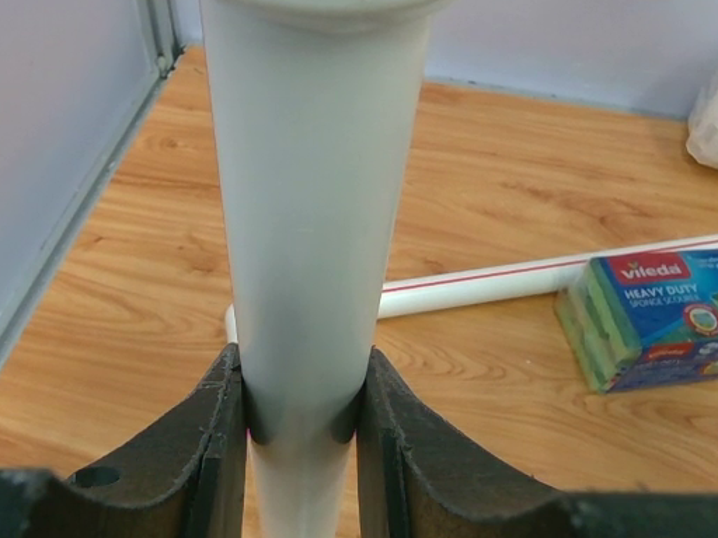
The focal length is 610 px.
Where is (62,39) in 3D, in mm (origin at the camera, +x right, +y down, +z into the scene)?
(-245, -190, 486)

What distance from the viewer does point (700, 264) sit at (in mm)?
418

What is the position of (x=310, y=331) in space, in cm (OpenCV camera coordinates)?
(-0.8, 1.0, 9.9)

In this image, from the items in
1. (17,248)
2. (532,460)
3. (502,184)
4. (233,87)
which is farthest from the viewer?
(502,184)

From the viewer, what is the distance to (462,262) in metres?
0.486

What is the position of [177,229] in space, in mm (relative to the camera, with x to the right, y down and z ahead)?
(-147, -32, 481)

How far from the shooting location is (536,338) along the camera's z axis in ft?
1.471

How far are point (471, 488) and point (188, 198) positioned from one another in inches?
18.34

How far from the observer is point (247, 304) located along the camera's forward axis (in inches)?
3.92

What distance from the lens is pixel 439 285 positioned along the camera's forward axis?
441 millimetres

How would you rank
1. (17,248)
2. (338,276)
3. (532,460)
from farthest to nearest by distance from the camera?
(17,248) > (532,460) > (338,276)

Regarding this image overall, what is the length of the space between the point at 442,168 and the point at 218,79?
0.492 metres

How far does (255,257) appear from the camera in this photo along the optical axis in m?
0.089

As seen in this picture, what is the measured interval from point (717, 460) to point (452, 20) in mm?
442

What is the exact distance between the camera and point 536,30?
1.976 ft

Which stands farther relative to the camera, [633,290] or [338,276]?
[633,290]

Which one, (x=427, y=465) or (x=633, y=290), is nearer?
(x=427, y=465)

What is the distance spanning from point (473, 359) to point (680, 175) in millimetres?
289

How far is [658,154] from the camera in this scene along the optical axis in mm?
584

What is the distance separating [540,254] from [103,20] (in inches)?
17.27

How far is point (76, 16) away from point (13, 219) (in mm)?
184

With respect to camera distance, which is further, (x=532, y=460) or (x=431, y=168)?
(x=431, y=168)

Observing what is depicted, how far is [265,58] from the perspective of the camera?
0.208 feet
